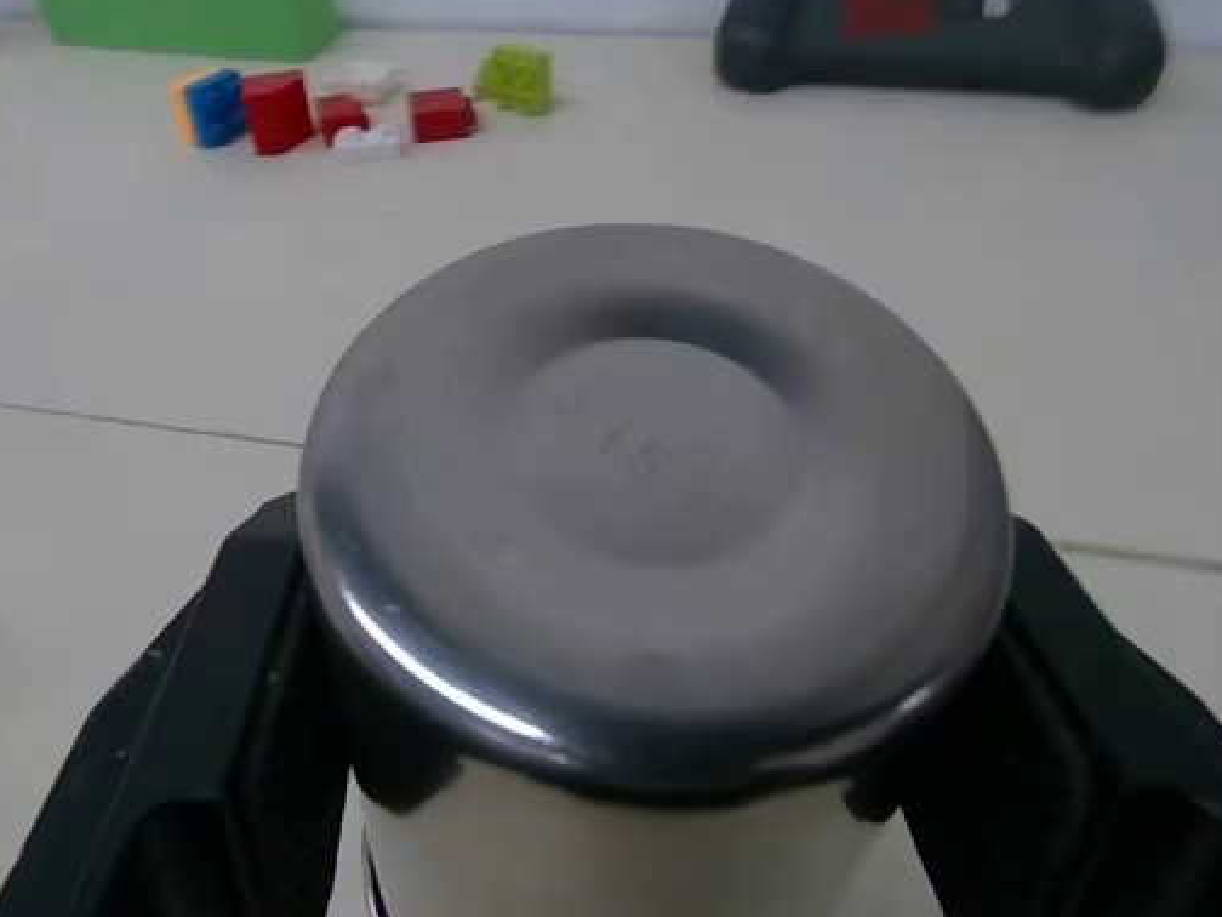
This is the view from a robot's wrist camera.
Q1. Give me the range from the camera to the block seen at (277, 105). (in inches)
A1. 17.5

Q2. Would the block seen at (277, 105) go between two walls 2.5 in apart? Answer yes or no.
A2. yes

